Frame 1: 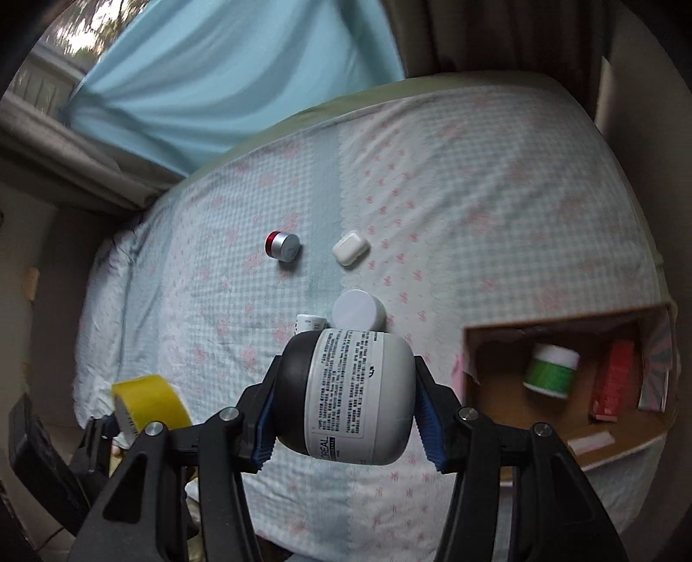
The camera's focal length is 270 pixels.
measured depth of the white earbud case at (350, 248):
0.42 m.
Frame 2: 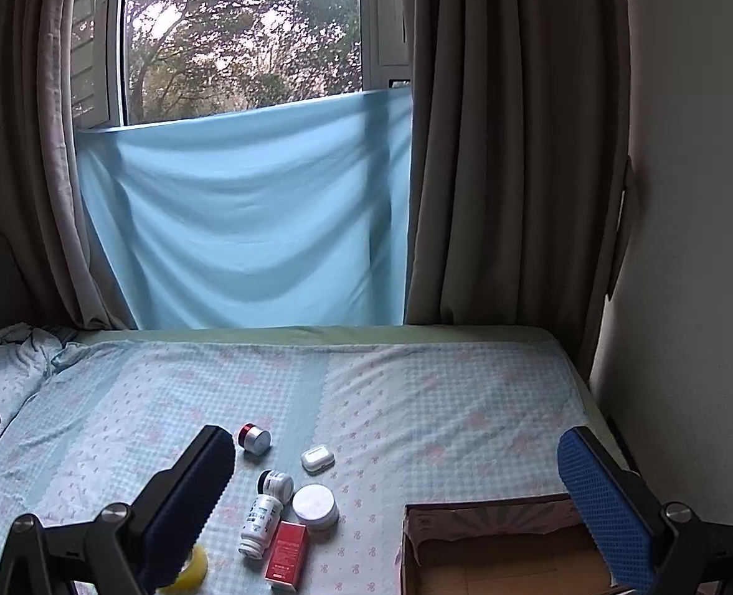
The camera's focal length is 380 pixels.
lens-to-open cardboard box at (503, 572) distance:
0.42 m.
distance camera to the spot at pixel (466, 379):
0.80 m.
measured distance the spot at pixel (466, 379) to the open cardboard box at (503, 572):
0.44 m.
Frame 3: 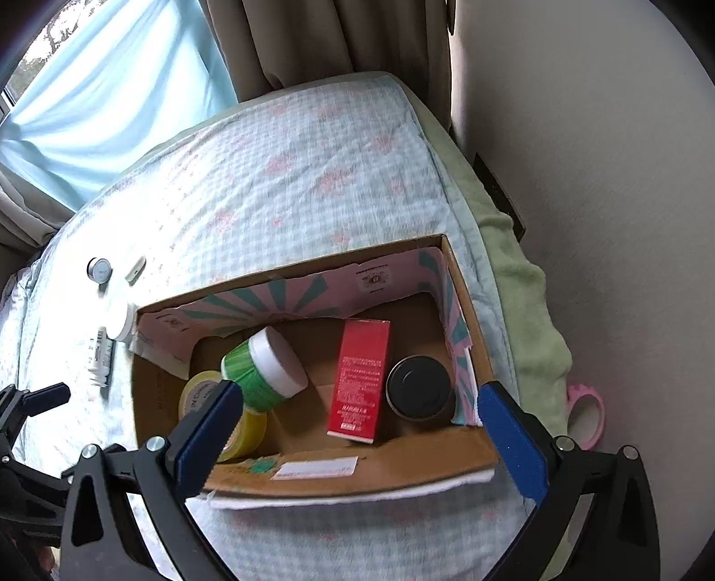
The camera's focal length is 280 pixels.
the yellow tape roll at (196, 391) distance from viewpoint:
0.25 m.
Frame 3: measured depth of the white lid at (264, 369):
0.21 m.
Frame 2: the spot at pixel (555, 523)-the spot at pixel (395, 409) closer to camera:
The spot at pixel (555, 523).
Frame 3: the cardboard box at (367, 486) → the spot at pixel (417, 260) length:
0.17 m.
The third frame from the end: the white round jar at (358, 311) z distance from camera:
0.37 m.
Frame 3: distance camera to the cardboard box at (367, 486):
0.14 m.
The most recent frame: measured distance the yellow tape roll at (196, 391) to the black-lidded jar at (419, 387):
0.23 m.
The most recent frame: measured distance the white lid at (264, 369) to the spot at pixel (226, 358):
0.04 m.
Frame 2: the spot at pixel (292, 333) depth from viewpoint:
1.02 m.
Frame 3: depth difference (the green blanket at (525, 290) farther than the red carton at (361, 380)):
0.06 m.
